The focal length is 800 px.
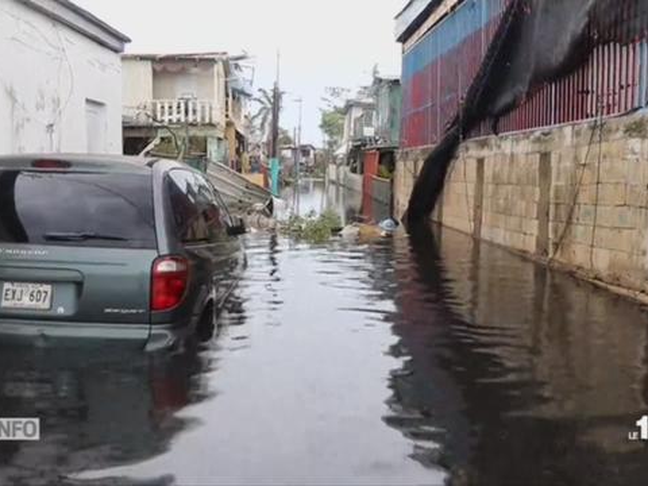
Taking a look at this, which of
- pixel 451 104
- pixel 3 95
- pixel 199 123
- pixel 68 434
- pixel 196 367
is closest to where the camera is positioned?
pixel 68 434

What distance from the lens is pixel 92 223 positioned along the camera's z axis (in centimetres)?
445

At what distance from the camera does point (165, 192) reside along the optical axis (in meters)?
4.72

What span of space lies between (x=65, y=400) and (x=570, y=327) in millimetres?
4439

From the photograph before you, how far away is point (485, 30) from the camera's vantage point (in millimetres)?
15525

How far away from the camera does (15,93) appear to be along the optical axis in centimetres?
879

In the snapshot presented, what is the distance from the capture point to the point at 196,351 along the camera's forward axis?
539 centimetres

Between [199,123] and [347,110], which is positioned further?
[347,110]

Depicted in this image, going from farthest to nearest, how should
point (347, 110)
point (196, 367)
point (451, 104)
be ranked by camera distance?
point (347, 110) → point (451, 104) → point (196, 367)

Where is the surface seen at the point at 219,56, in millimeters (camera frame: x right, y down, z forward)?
(-3828, -6838, 29244)

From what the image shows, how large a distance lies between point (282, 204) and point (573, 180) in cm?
1673

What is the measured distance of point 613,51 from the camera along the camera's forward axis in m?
9.54

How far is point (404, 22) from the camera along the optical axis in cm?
2521

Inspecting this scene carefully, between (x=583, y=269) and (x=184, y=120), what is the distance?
754 inches

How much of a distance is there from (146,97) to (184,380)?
24.6 meters

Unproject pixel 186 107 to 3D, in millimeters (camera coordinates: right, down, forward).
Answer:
(-4625, -4578, 26970)

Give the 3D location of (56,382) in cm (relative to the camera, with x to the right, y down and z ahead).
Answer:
(-156, 81, 464)

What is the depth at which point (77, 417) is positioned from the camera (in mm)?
4225

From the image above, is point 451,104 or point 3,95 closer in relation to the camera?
point 3,95

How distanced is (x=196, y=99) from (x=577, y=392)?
82.3ft

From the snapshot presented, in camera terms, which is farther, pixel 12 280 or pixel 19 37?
pixel 19 37

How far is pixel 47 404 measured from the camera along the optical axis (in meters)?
4.38

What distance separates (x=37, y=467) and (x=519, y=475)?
2.18 metres
